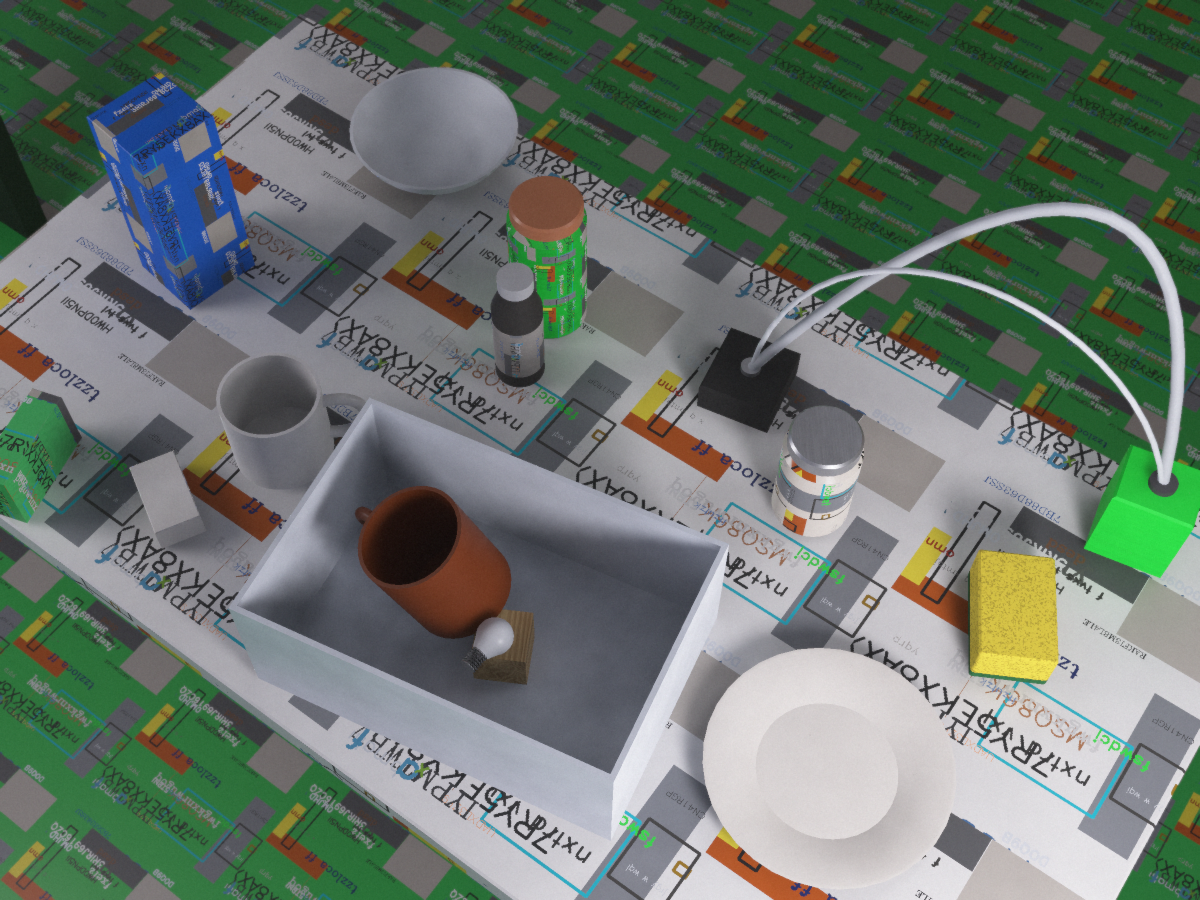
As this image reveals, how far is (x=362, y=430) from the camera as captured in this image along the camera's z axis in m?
1.19

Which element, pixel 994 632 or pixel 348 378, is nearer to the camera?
pixel 994 632

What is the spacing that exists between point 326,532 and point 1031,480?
1.916ft

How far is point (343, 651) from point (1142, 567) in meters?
0.64

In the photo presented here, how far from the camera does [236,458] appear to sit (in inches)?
50.00

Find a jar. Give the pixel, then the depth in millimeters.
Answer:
(551,248), 1256 millimeters

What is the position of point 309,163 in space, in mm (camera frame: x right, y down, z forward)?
(-279, -275, 1476)

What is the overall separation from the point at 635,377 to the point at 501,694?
1.045 ft

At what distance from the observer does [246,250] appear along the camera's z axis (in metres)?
1.39

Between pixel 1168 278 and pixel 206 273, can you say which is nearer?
pixel 1168 278

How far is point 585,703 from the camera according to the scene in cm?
117.7

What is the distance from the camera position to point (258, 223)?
4.708 feet

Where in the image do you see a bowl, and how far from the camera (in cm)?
(433,130), 149.5 cm

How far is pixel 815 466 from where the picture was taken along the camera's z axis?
1171 millimetres

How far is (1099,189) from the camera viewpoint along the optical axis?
264.9 cm

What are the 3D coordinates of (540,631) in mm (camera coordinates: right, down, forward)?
(-47, 143, 1209)

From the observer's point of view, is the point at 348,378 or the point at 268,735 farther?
the point at 268,735

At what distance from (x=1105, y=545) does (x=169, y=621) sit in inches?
29.50

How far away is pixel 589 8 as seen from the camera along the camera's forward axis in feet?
9.45
